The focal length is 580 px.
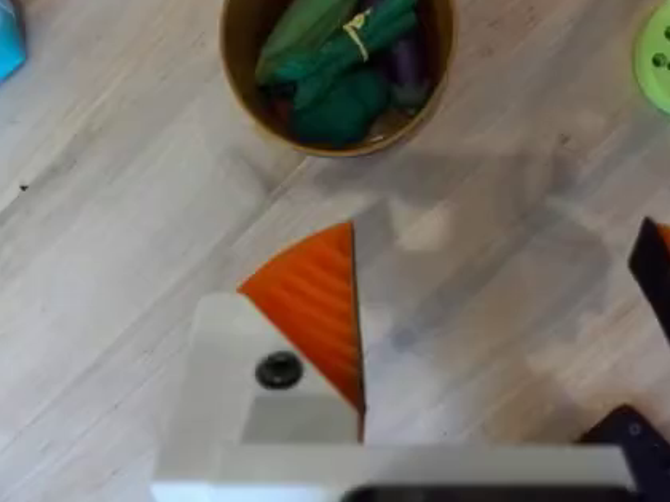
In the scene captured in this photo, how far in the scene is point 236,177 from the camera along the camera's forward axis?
1.436 feet

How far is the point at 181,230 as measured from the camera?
0.446 m

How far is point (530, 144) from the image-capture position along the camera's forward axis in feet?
1.340

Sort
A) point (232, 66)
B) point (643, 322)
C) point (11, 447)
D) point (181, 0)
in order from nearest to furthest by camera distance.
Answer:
point (232, 66)
point (643, 322)
point (181, 0)
point (11, 447)

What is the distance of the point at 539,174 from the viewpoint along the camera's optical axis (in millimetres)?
409

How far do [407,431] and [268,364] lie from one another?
339 millimetres

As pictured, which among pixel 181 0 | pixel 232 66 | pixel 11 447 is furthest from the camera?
pixel 11 447

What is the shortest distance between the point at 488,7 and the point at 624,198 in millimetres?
165

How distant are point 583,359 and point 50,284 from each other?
406mm

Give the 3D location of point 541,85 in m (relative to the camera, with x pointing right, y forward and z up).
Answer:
(0.146, 0.405, 0.117)

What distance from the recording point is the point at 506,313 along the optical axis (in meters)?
0.416

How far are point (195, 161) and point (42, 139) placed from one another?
0.406 feet

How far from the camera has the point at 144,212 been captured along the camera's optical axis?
449mm

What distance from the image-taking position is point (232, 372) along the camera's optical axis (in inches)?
4.55

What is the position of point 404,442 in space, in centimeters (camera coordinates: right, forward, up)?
(5.2, 43.1, -14.2)

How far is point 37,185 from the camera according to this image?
0.459 meters

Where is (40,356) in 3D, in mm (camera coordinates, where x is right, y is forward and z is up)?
(-231, 465, -83)

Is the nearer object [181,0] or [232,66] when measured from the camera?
[232,66]

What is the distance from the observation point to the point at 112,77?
17.60 inches

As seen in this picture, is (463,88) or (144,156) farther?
(144,156)

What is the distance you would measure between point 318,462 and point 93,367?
1.362ft

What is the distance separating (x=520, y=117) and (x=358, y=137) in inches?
4.76

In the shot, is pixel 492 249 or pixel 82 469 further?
pixel 82 469
